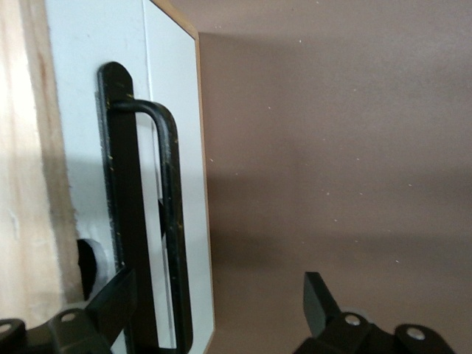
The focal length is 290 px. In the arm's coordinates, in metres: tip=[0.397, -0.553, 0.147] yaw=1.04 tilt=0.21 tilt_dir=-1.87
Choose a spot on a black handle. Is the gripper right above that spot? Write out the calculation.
Black handle: pixel (120, 106)
Going straight down, the gripper lands at: (257, 216)
Gap right in the picture ~ -0.049 m
Gap up in the picture ~ 0.103 m
Picture right, in the arm's axes = (cos(yaw), sin(yaw)) = (cos(1.04), sin(1.04)) = (0.506, 0.862)
Picture up, in the arm's axes = (-sin(yaw), cos(yaw)) = (-0.862, 0.506)
Move = gap right * picture right + gap up * picture up = -0.049 * (0.506, 0.862) + 0.103 * (-0.862, 0.506) = (-0.114, 0.010) m
New position = tip + move = (0.397, -0.553) + (-0.114, 0.010) = (0.283, -0.543) m
Length of the move = sqrt((-0.114)**2 + 0.010**2) = 0.114 m
Lined up (within 0.02 m)? 0.114 >= 0.02, so no
